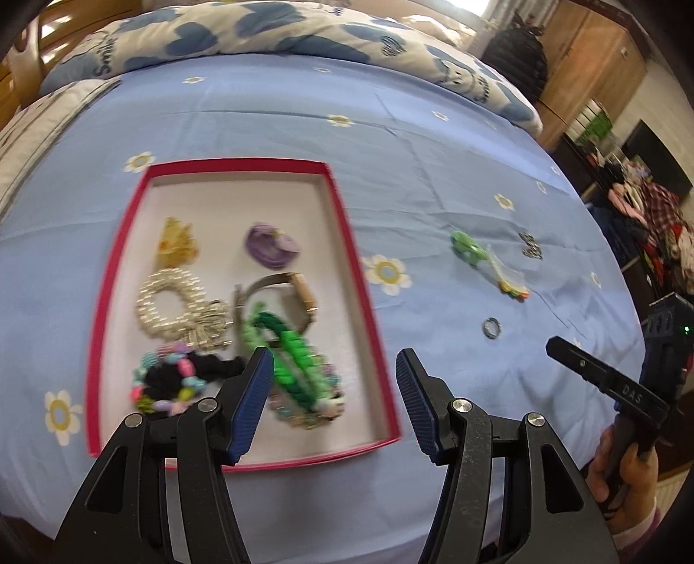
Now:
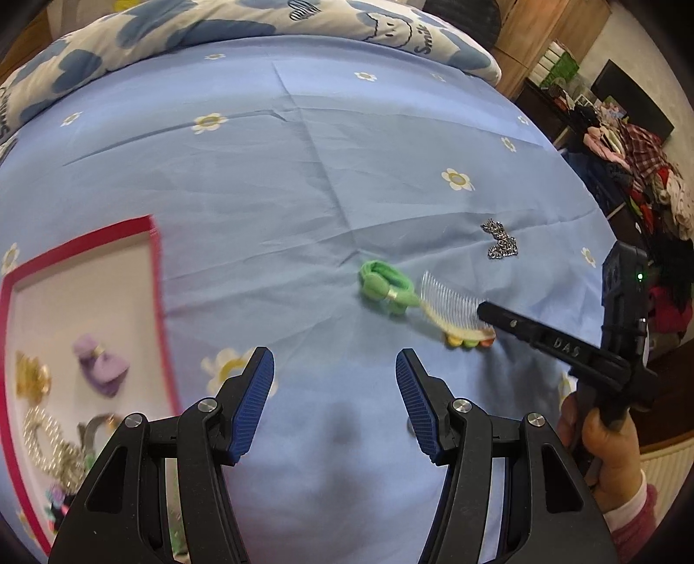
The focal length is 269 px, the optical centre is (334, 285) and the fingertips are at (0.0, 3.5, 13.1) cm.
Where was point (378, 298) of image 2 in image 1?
[464, 250]
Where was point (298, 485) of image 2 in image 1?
[424, 349]
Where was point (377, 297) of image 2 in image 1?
[463, 250]
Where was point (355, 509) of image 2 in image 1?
[459, 377]
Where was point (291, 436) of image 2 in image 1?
[419, 314]
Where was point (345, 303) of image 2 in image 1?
[445, 249]
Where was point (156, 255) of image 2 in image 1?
[334, 190]
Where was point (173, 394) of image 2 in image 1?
[355, 271]
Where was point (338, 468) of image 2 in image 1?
[448, 343]
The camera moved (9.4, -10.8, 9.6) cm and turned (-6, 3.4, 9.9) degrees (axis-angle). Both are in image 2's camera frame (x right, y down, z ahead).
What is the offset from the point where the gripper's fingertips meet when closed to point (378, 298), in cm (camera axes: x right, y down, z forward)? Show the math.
In image 1: (464, 250)
Lens distortion: too large to triangulate
Depth ~ 20.3 cm
Right of the camera = (x - centre x) * depth / focal length = (378 - 334) * 20.3 / 269 = 3.3 cm
Down from the camera = (y - centre y) * depth / focal length = (298 - 285) * 20.3 / 269 = 1.0 cm
Offset = (right, down, depth) - fingertips = (3.3, 1.0, 20.3) - (0.0, 3.5, 13.1) = (3.3, -2.5, 7.2) cm
Between the fingers? no
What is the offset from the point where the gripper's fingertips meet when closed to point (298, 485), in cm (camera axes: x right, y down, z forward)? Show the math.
In image 1: (424, 349)
Lens distortion: too large to triangulate
Depth ~ 13.6 cm
Right of the camera ~ -2.3 cm
Down from the camera ~ 12.8 cm
Offset = (right, down, depth) - fingertips = (-2.3, 12.8, 13.6) - (0.0, 3.5, 13.1) = (-2.3, 9.3, 0.5) cm
Between the fingers? no
